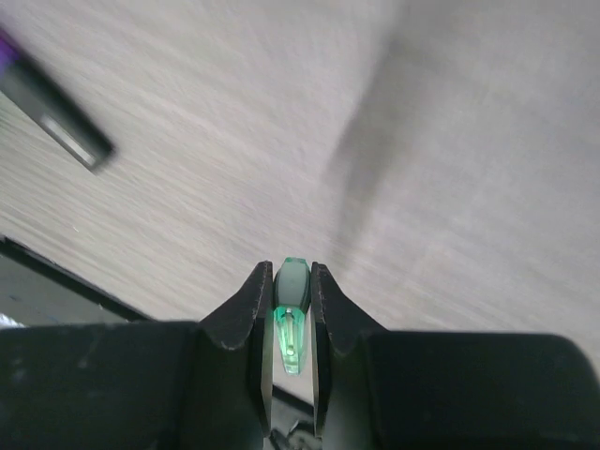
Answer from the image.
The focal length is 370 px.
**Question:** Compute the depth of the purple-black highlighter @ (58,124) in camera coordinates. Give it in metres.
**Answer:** Roughly 0.219 m.

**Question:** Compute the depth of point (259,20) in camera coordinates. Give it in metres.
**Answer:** Roughly 0.168 m.

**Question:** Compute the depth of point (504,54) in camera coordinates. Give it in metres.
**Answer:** Roughly 0.149 m.

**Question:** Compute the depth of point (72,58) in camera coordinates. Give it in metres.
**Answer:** Roughly 0.207 m.

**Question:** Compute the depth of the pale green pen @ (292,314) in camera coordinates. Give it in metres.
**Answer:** Roughly 0.130 m.

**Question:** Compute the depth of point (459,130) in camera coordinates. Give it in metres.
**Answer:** Roughly 0.169 m.

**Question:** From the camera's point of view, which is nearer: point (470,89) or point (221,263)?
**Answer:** Point (470,89).

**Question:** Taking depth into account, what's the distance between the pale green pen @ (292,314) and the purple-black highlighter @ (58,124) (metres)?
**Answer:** Roughly 0.192 m.

